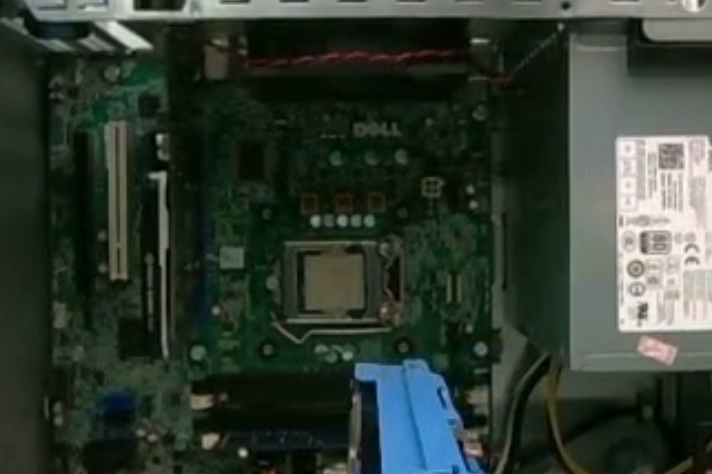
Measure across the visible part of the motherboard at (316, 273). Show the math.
Real span: about 24.2 cm
Opposite edges: (54, 273), (493, 273)
Span in the image = 493 - 54 = 439 px
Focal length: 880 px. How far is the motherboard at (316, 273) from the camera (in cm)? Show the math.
Distance from the camera = focal length * real span / span in the image = 880 * 24.2 / 439 = 48.5 cm
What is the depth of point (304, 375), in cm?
48.5
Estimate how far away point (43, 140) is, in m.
0.480
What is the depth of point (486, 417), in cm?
47.8
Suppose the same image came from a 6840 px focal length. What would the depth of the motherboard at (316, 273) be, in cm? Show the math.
Distance from the camera = focal length * real span / span in the image = 6840 * 24.2 / 439 = 377.1 cm
